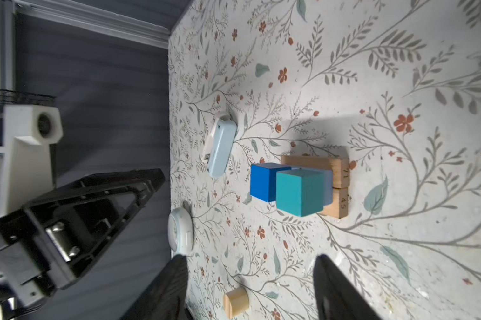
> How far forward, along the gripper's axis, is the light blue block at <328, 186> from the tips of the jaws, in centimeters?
around 9.1 centimeters
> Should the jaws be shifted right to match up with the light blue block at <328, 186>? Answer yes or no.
yes
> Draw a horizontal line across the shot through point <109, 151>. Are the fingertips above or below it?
below
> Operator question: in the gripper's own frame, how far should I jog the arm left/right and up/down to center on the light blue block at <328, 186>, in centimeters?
right 7.0 centimeters; down 2.8 centimeters
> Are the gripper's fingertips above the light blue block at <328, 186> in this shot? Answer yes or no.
no
